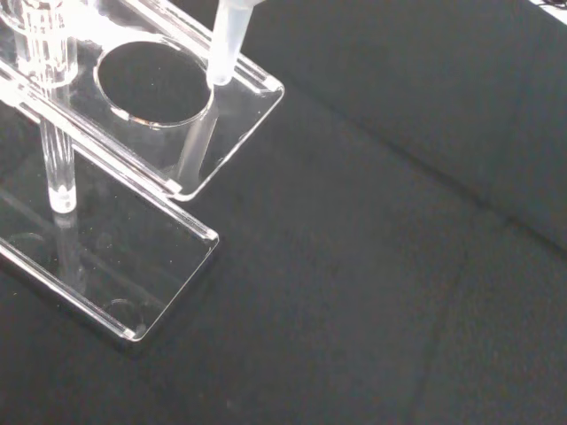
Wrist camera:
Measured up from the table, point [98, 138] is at 18 centimetres.
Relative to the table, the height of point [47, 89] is 18 centimetres.
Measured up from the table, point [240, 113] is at 18 centimetres.
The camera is 36 centimetres above the table.
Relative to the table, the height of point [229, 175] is 0 centimetres.
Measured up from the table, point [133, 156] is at 18 centimetres.
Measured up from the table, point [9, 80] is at 18 centimetres.
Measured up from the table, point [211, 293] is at 0 centimetres.
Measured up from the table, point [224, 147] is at 18 centimetres.
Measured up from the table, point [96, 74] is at 18 centimetres.
